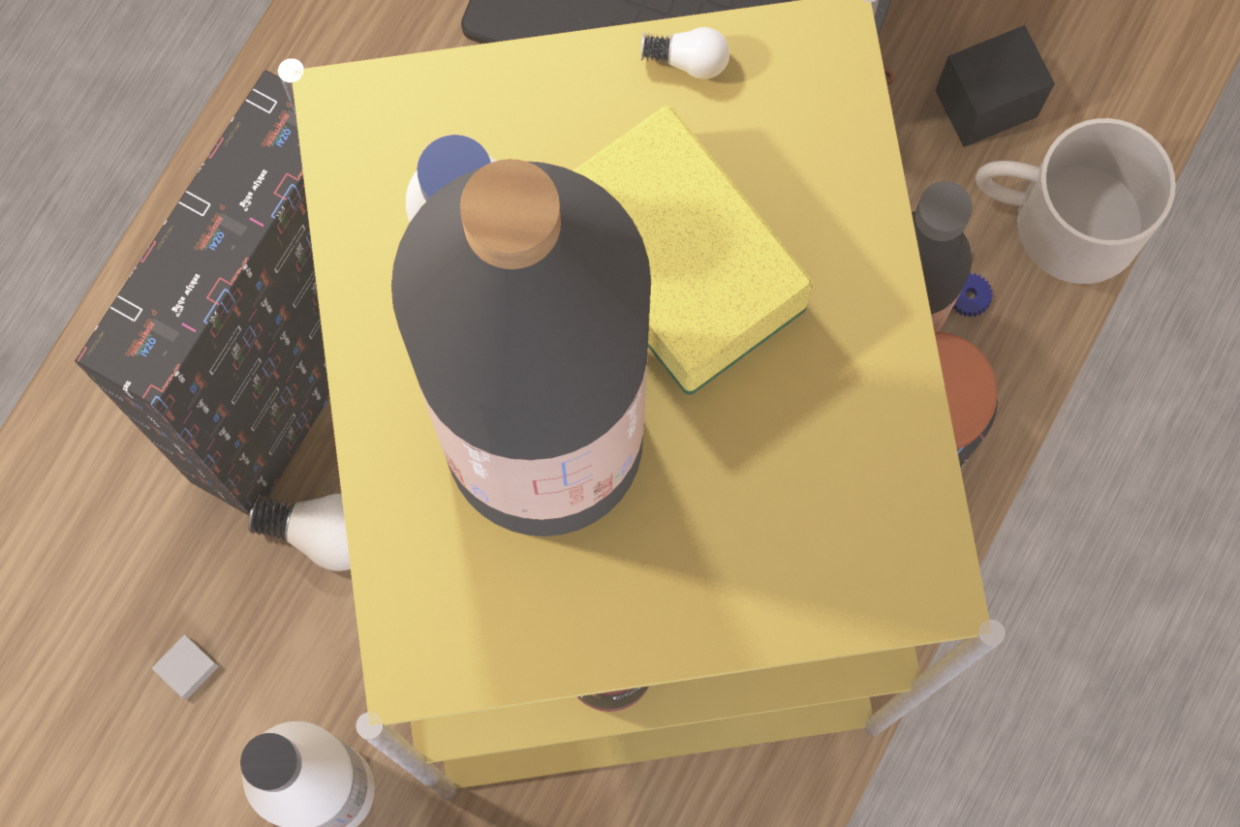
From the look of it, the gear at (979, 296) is 140 centimetres from the camera.
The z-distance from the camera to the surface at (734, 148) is 97 centimetres.
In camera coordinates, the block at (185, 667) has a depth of 133 centimetres.
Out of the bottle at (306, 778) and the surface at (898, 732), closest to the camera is the bottle at (306, 778).
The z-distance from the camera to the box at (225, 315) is 110 centimetres.
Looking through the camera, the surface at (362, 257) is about 96 centimetres away.
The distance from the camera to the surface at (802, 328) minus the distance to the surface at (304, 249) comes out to -23 centimetres.
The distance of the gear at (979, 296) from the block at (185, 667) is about 57 centimetres.
